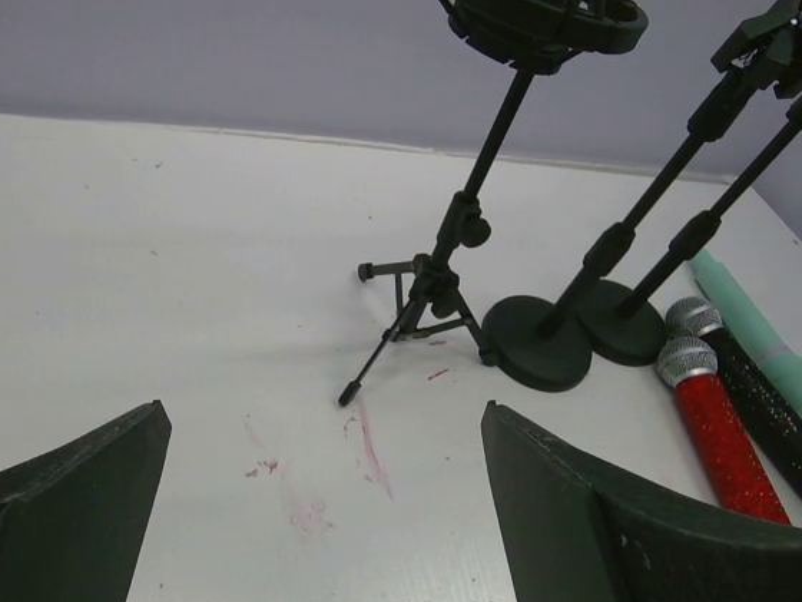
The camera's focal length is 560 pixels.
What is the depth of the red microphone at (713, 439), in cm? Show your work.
True span ≈ 4.2 cm
Edges: (696, 448), (742, 426)
Apparent span = sqrt((742 - 696)^2 + (448 - 426)^2) = 51 px
Depth = focal length * true span / apparent span = 560 * 4.2 / 51 = 46.1 cm
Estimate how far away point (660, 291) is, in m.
0.650
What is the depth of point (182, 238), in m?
0.535
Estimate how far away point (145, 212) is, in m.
0.547
